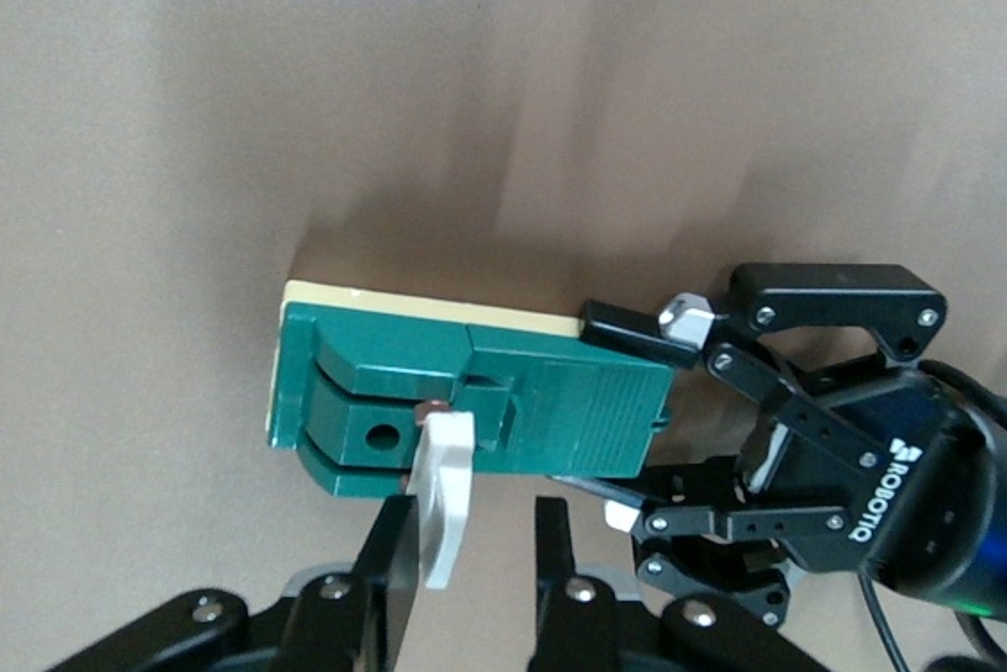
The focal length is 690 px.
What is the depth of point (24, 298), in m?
0.190
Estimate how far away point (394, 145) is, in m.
0.197
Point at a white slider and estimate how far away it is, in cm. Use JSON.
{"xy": [444, 455], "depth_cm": 15.5}
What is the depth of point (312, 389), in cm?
18.8
